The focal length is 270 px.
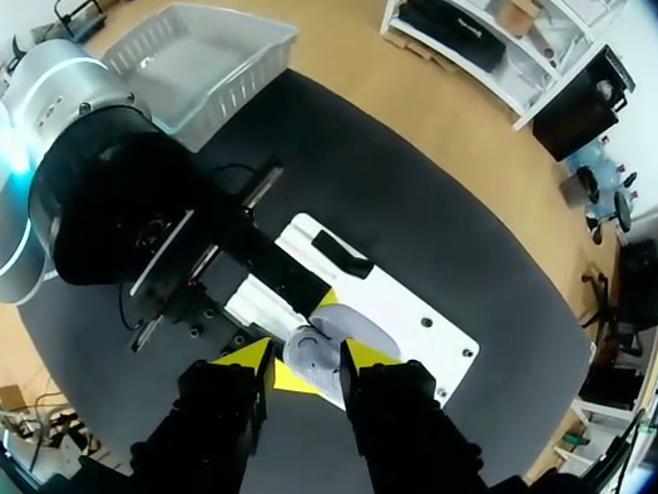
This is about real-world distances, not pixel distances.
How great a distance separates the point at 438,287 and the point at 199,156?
0.35 metres

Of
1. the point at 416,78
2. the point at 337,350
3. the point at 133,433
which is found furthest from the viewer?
the point at 416,78

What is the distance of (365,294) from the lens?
11.63 inches

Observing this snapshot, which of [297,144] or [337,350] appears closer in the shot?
[337,350]

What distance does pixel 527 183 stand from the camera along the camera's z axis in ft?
4.14

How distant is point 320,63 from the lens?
49.70 inches

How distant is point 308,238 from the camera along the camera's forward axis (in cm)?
30.0

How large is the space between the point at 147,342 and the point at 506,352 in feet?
1.62

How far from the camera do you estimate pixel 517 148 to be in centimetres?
130.4

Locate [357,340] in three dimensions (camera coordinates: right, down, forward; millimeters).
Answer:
(13, 42, 115)

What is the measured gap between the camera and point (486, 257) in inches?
12.95

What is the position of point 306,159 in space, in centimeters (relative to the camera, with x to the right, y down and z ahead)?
(-2.8, -11.1, 32.6)

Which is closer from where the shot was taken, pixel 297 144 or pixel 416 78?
pixel 297 144

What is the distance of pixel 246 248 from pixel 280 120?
0.893ft

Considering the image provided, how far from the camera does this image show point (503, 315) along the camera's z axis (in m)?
0.32

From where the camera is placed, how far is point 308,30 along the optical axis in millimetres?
1312

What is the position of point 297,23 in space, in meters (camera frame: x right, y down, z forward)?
(-0.195, -1.527, 1.321)

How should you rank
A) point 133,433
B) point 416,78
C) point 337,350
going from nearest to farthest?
point 337,350, point 133,433, point 416,78

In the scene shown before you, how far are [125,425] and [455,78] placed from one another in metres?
2.11

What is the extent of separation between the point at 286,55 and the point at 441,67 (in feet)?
5.34

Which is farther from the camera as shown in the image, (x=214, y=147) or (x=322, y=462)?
(x=214, y=147)

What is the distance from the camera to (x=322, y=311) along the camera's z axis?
0.12 meters

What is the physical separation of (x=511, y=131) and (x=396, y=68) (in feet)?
2.83
